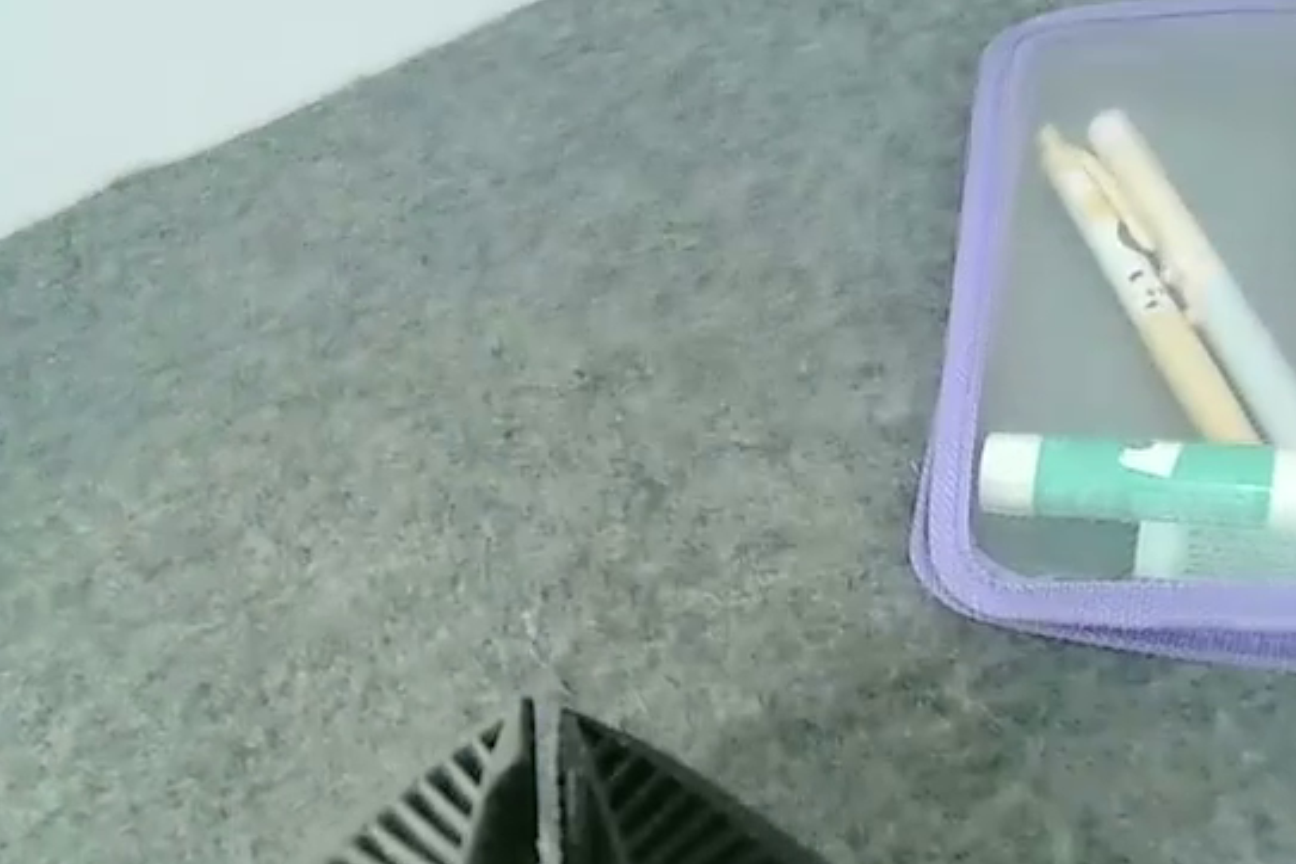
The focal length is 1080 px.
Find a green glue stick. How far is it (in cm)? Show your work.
Location: (1084, 478)
Edge pixels: (1182, 523), (1187, 442)
Size in the image = √((1187 - 1182)² + (523 - 442)²) = 81 px
Actual size ≈ 2.0 cm
Distance = focal length · actual size / size in the image = 1080 · 2.0 / 81 = 26.7 cm
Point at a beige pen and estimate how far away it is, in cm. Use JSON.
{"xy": [1127, 258], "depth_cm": 30.6}
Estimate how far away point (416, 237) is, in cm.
39.4
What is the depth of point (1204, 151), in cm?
32.2
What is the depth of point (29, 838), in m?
0.293
